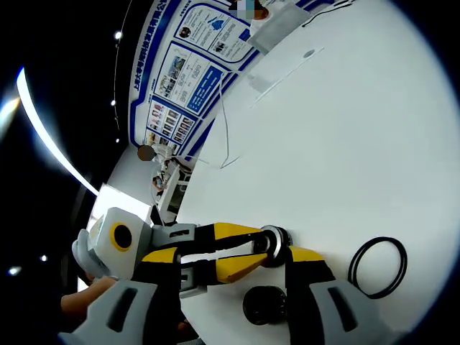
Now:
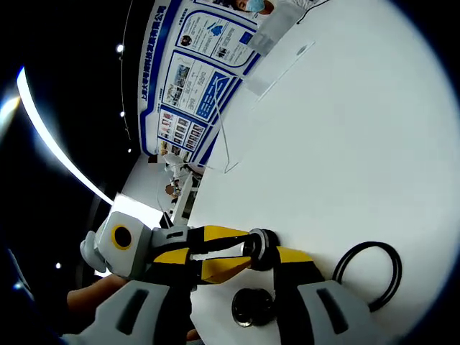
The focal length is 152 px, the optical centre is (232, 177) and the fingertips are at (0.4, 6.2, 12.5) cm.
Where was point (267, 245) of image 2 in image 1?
[282, 241]
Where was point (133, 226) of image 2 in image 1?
[133, 224]
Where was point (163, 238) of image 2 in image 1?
[166, 237]
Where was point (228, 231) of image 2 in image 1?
[240, 229]
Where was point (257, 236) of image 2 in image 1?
[271, 233]
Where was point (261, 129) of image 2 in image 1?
[264, 127]
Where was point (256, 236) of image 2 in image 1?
[269, 232]
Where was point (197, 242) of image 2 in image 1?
[206, 241]
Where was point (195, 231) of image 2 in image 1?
[203, 228]
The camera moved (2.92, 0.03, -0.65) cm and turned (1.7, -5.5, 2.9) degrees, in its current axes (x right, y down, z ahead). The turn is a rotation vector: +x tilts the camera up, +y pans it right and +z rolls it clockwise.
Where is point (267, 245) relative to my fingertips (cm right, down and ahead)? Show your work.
Match in image 1: (282, 241)
Lens distortion: too large to triangulate
Depth ≈ 12.3 cm
Right of the camera ≈ 3.0 cm
Down from the camera ≈ 6.0 cm
Offset = (right, down, depth) − fingertips = (3.0, 6.0, 12.3) − (0.4, 6.2, 12.5) = (2.6, -0.2, -0.2) cm
Between the fingers? maybe
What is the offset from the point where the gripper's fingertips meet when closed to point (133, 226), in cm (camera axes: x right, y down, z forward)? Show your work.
Match in image 1: (133, 224)
Lens distortion: too large to triangulate
Depth ≈ 13.2 cm
Right of the camera ≈ -10.7 cm
Down from the camera ≈ 5.3 cm
Offset = (right, down, depth) − fingertips = (-10.7, 5.3, 13.2) − (0.4, 6.2, 12.5) = (-11.1, -0.9, 0.7) cm
Between the fingers? no
